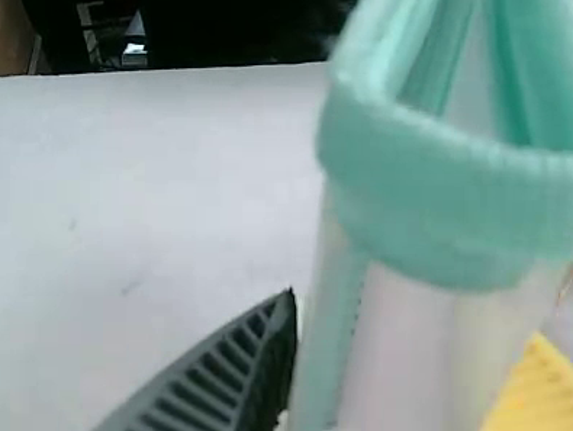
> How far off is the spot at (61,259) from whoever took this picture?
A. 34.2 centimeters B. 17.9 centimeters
A. 34.2 centimeters
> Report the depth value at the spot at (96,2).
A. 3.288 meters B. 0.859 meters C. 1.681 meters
C. 1.681 meters
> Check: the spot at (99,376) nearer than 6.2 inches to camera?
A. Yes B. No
B. No
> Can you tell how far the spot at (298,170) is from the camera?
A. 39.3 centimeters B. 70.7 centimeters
A. 39.3 centimeters
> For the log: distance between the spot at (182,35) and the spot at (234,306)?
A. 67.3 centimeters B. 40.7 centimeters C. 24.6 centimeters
B. 40.7 centimeters
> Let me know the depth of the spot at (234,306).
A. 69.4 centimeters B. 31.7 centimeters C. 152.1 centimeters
B. 31.7 centimeters
